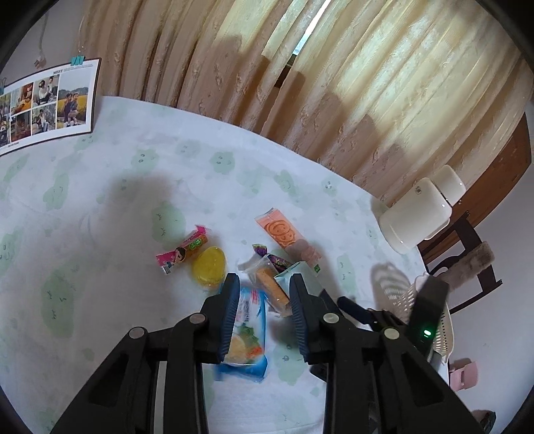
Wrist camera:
<question>If a scanner read the photo column by column starting from the right, which would it reach first: the white thermos jug or the blue packet at <253, 309>?</question>
<answer>the white thermos jug</answer>
<question>A curtain drawn sideways across the camera's view hides the white thermos jug sooner than the blue packet at <253, 309>. Was it drawn from the right or left?</question>
<answer>right</answer>
<question>Stretching a string straight from the camera to each, which of the white thermos jug or the blue packet at <253, 309> needs more string?</question>
<answer>the white thermos jug</answer>
<question>Plotting raw top-origin pixel (x, y) centers on a standard y-up chart, which point sits nearer the chart's top, the white thermos jug or the blue packet at <253, 309>?</question>
<answer>the blue packet</answer>
